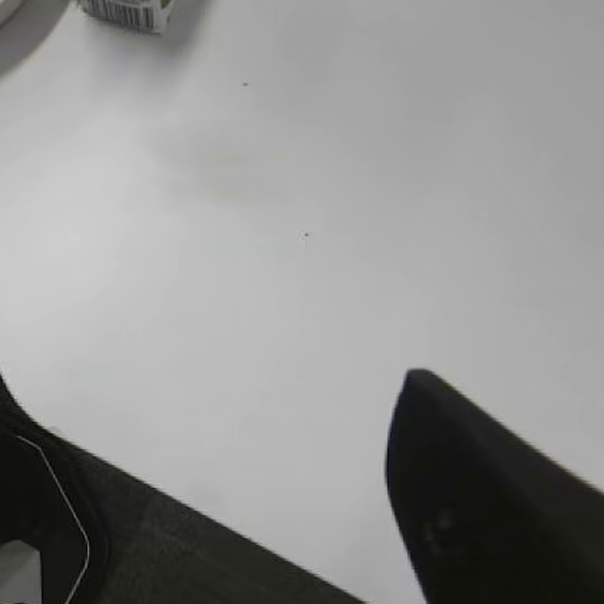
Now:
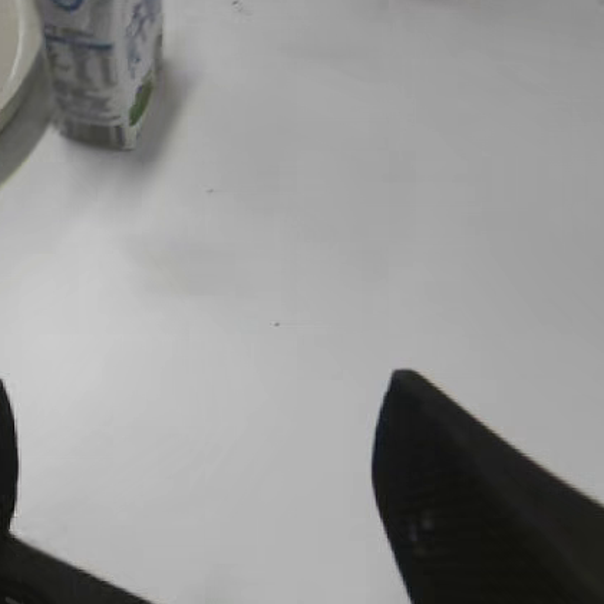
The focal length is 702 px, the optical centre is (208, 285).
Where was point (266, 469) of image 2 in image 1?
[281, 384]
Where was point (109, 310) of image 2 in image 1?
[130, 211]
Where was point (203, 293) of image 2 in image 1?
[228, 200]
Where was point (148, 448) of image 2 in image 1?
[165, 355]
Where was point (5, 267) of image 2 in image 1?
[22, 157]
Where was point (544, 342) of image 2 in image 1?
[577, 274]
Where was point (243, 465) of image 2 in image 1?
[258, 378]
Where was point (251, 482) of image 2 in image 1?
[266, 396]
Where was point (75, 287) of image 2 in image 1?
[95, 184]
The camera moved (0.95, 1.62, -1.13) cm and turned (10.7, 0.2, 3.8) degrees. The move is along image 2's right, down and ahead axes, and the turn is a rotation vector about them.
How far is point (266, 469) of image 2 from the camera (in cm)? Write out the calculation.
Same point in image 1: (281, 384)
Lens distortion: small
With the camera's turn undone = (281, 384) rotated by (-10.7, -0.2, -3.8) degrees = (293, 517)
Parallax in y = 517 - 469 = 48 px
Pixels from centre = 517 - 285 = 232 px
Depth = (focal length * move down - pixels from centre * move ahead) / parallax = (702 * 1.62 - 232 * (-1.13)) / 48 = (1137.24 - (-262.16)) / 48 = 1399.4 / 48 = 29.2 cm
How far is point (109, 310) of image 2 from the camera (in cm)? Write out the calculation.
Same point in image 1: (130, 211)
Lens distortion: small
With the camera's turn undone = (130, 211) rotated by (-10.7, -0.2, -3.8) degrees = (127, 348)
Parallax in y = 348 - 310 = 38 px
Pixels from centre = 348 - 285 = 63 px
Depth = (focal length * move down - pixels from centre * move ahead) / parallax = (702 * 1.62 - 63 * (-1.13)) / 38 = (1137.24 - (-71.19)) / 38 = 1208.43 / 38 = 31.8 cm
